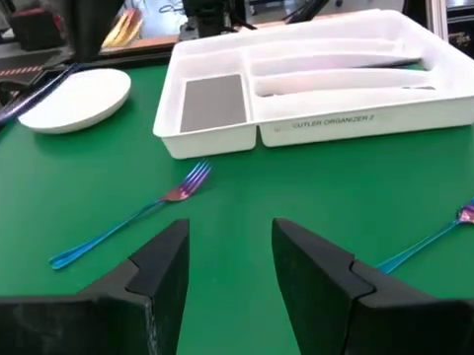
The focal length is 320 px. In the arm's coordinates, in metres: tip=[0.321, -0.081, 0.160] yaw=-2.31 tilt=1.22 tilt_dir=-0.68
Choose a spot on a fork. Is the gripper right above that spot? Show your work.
Fork: pixel (141, 214)
Spot straight below the gripper: below the picture
Gap right in the picture: about -0.108 m
Gap up in the picture: about 0.183 m
Picture right, in the arm's axes = (cos(yaw), sin(yaw)) = (cos(-2.31), sin(-2.31)) = (-0.674, -0.739)
Picture up, in the arm's axes = (-sin(yaw), cos(yaw)) = (0.739, -0.674)
Move = gap right * picture right + gap up * picture up = -0.108 * (-0.674, -0.739) + 0.183 * (0.739, -0.674) = (0.208, -0.044) m
Target = tip + move = (0.321, -0.081) + (0.208, -0.044) = (0.529, -0.125) m
Length of the move = sqrt(0.208^2 + (-0.044)^2) = 0.213 m
Lined up (within 0.02 m)? 0.213 >= 0.02, so no
